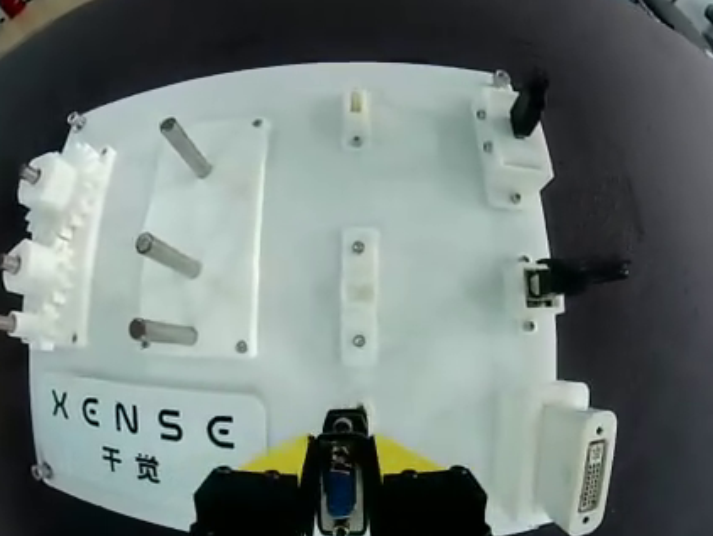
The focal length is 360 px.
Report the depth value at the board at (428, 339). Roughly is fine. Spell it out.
fifteen centimetres

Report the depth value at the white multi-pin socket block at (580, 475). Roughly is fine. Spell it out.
eight centimetres

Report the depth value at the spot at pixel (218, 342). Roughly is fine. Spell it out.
fourteen centimetres

